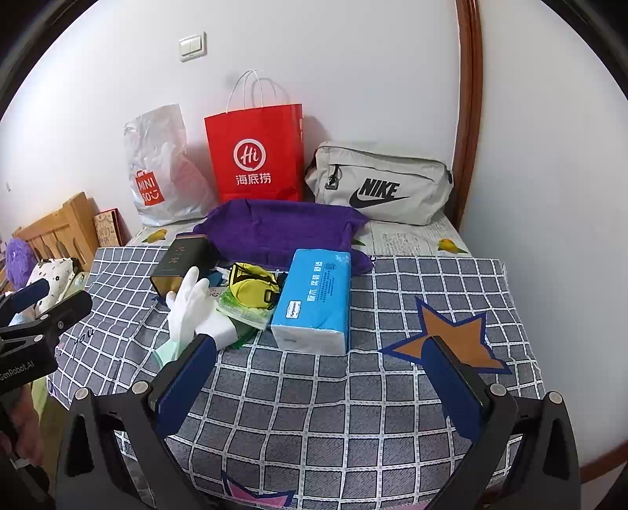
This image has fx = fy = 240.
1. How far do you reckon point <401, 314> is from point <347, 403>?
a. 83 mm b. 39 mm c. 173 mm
c
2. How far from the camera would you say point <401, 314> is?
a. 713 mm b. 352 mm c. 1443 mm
b
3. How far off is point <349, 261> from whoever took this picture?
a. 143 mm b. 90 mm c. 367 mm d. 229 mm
c
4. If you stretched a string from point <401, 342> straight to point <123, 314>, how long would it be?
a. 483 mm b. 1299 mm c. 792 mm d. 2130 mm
a
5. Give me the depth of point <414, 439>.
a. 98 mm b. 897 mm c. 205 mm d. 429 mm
c
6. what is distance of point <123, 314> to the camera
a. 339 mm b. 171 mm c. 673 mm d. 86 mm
a
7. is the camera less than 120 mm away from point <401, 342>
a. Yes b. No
b
